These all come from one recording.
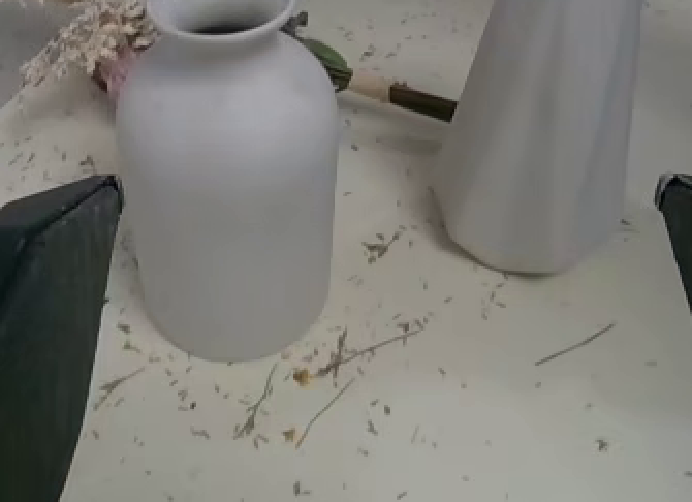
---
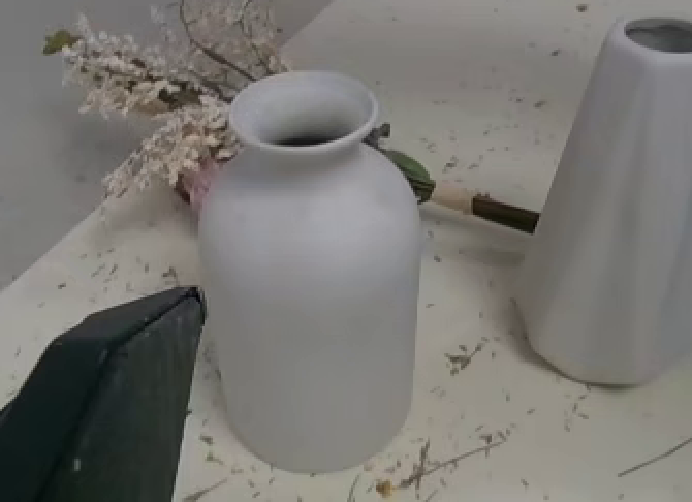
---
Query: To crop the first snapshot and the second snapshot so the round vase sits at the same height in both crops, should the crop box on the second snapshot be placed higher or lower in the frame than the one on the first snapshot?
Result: lower
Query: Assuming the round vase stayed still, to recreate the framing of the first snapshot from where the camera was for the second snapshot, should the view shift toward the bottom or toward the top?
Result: toward the bottom
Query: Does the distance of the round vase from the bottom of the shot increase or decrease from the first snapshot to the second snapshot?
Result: decrease
